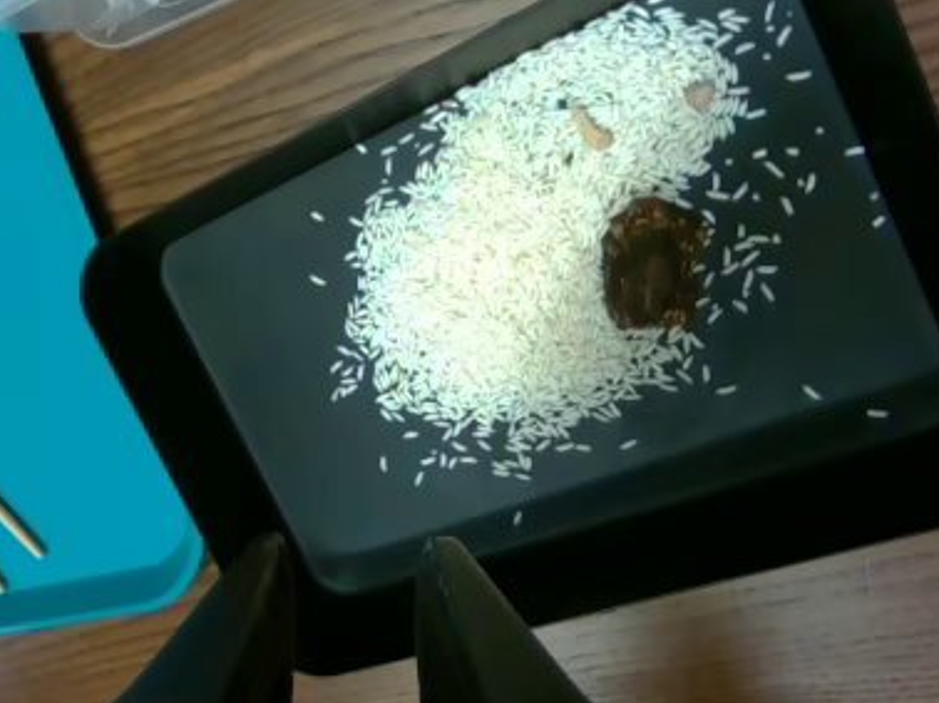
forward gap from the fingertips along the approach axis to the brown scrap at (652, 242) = 17.4 cm
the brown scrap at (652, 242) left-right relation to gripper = right
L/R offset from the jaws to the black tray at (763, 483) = 14.2 cm right
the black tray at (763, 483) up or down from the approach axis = down
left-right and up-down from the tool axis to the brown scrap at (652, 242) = 9.7 cm right, then 2.5 cm down
